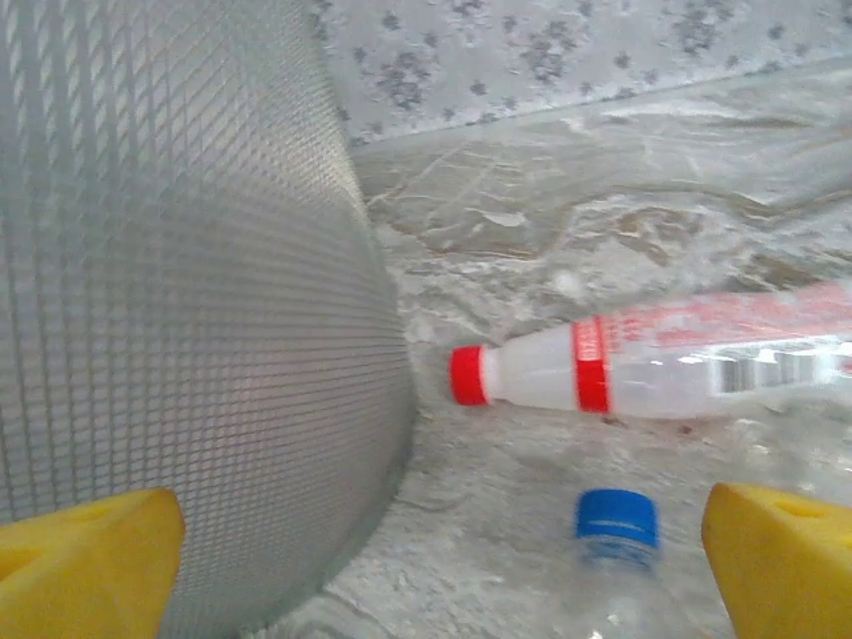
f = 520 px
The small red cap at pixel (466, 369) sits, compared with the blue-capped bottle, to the left in the photo.
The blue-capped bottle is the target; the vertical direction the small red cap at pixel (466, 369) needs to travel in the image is down.
